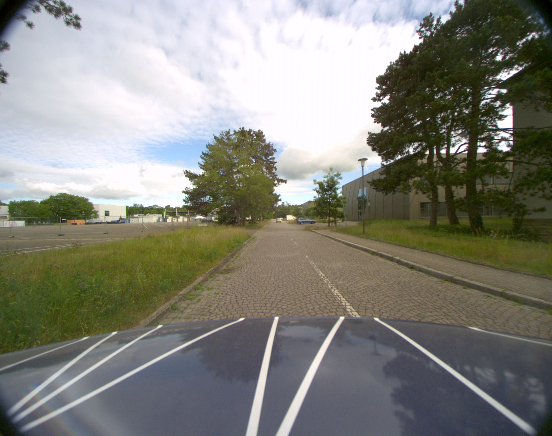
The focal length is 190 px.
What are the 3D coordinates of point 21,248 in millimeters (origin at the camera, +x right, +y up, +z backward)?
(-14614, -1604, -11094)

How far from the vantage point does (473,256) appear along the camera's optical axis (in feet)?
21.4

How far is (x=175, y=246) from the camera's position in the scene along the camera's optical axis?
9284 mm

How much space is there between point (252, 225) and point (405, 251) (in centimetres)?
2844

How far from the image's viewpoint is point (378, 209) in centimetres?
3604

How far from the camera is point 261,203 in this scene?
30101 millimetres

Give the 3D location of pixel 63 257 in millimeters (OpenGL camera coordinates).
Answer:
(-7227, -1269, -6560)

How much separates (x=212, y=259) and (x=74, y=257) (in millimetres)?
4759

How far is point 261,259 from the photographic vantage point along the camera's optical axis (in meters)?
7.88

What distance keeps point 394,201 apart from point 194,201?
3314 centimetres

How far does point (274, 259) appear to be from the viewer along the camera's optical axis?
25.7ft

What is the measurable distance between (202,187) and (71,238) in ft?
52.0

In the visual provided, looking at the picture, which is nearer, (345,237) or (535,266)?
(535,266)

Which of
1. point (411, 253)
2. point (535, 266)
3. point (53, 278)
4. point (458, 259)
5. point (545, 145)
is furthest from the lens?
point (545, 145)

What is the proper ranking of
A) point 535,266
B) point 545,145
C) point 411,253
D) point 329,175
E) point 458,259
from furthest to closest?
point 329,175 > point 545,145 > point 411,253 > point 458,259 > point 535,266

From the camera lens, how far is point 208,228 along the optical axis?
44.3ft

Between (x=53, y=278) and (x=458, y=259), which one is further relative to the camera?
(x=458, y=259)

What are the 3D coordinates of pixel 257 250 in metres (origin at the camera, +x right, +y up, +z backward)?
(-1.04, -1.62, -10.33)

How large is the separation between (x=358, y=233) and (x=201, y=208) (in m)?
27.6

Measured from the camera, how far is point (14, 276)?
451cm

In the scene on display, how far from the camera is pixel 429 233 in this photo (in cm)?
1299

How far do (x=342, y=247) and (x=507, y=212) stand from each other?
9342 millimetres

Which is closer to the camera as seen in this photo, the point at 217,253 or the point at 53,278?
the point at 53,278
